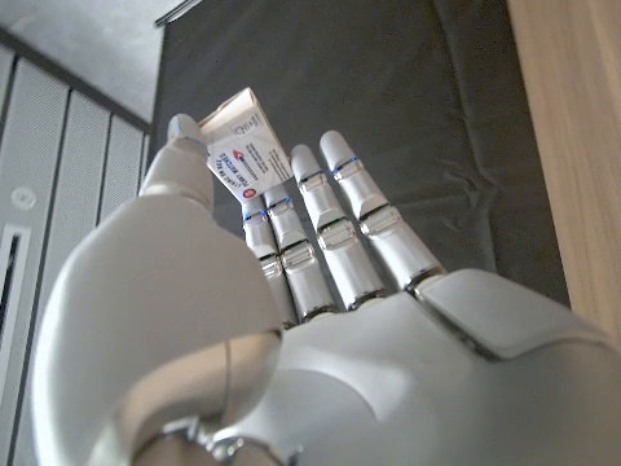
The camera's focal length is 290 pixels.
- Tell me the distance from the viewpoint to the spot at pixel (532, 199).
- 0.434 m
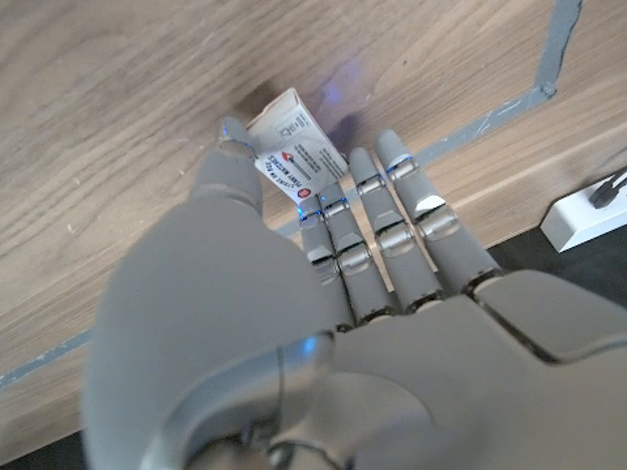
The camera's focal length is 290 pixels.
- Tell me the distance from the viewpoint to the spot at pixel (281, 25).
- 0.138 m
